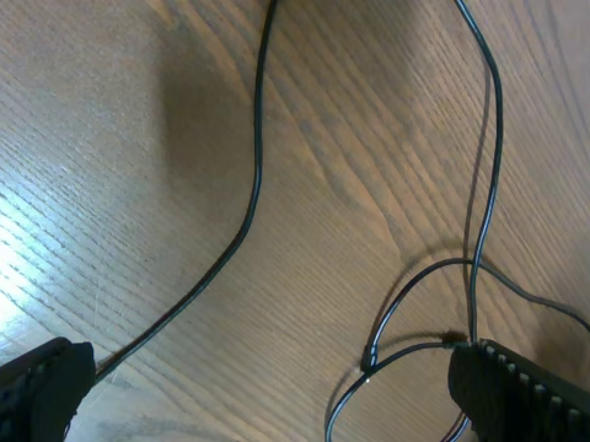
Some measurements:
point (589, 182) depth ... 383 millimeters.
point (200, 267) depth (from camera) ... 251 millimeters.
point (6, 162) vs point (548, 22) nearer camera ... Point (6, 162).
range delta point (509, 176) minus point (294, 38) ... 96 millimeters.
measured depth of point (405, 332) ... 330 millimeters.
point (294, 38) to point (589, 182) straight line ... 316 millimeters.
